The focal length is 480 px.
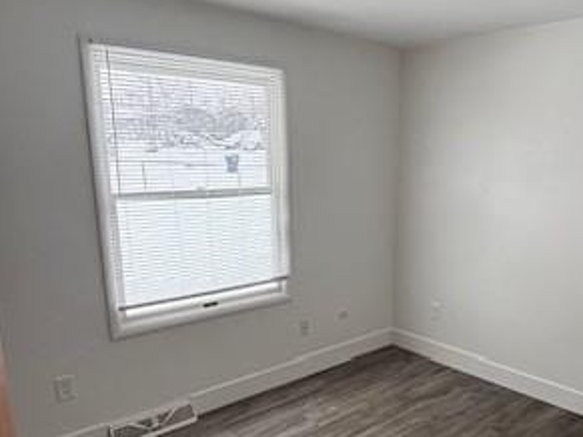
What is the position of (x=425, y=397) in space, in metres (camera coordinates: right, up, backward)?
(0.91, -1.20, -2.98)

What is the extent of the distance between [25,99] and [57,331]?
1.08m

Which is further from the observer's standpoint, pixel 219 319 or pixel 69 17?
pixel 219 319

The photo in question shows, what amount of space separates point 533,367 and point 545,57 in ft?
6.40

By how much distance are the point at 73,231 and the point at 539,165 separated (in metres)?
2.62

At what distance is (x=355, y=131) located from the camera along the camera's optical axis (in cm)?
354

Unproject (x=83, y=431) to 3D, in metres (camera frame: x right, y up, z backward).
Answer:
(-1.03, -1.12, -2.63)

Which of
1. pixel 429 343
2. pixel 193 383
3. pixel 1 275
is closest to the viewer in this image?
pixel 1 275

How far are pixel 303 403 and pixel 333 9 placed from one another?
92.4 inches

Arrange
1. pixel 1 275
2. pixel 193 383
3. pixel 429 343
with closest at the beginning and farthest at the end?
pixel 1 275, pixel 193 383, pixel 429 343

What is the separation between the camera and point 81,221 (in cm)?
264

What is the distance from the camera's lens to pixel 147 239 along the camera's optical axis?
2.83 meters

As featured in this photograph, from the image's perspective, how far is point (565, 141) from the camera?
106 inches

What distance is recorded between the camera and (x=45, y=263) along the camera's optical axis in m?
2.56

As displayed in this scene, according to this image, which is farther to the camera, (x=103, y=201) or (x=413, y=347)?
(x=413, y=347)

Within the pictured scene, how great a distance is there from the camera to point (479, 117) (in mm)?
3166

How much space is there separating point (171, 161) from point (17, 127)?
68 cm

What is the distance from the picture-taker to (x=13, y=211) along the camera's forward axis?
2472 mm

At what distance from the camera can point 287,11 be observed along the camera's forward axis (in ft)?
9.58

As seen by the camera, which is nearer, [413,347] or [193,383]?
[193,383]

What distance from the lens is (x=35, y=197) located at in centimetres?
252

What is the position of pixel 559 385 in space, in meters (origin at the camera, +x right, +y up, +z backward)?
(1.73, -1.07, -2.73)

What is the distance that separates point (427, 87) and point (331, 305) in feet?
5.72
